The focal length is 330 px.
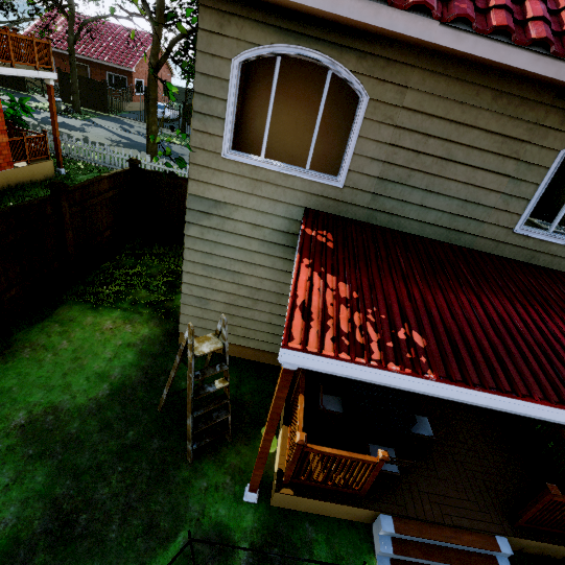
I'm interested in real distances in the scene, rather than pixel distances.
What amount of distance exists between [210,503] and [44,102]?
35.9 meters

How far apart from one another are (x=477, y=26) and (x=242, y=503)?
696 cm

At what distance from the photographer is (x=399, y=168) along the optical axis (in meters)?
5.31

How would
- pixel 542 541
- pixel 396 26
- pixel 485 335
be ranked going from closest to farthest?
1. pixel 485 335
2. pixel 396 26
3. pixel 542 541

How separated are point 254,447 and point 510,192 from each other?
5946 millimetres

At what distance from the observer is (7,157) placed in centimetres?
1209

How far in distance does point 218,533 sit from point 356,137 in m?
5.98

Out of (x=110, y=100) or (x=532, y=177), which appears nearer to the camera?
(x=532, y=177)

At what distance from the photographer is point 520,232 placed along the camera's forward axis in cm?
553

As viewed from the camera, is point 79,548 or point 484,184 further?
point 484,184

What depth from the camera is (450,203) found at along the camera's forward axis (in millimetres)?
5458

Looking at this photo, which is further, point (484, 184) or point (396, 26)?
point (484, 184)

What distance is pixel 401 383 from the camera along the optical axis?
322 cm

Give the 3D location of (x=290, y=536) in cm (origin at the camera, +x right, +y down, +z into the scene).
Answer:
(12, 357, 451)

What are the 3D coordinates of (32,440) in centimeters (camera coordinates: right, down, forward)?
(-371, 236, 504)

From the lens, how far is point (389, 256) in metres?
4.95

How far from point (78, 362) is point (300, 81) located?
7.36 meters

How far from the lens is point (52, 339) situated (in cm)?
684

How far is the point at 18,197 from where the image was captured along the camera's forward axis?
40.4 feet

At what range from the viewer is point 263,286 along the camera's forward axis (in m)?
6.52

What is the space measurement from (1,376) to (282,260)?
5.24m

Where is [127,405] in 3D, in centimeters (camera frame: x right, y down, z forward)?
(-268, 216, 585)

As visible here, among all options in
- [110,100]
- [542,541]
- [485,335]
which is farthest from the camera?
[110,100]
